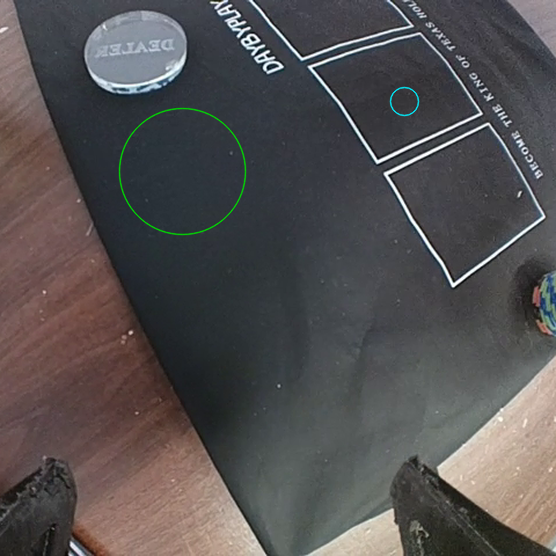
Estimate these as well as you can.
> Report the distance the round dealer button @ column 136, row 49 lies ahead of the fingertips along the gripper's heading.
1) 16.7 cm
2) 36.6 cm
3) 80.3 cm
1
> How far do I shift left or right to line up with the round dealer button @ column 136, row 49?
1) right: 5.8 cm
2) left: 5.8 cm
2
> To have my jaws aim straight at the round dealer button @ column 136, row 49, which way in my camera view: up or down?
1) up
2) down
1
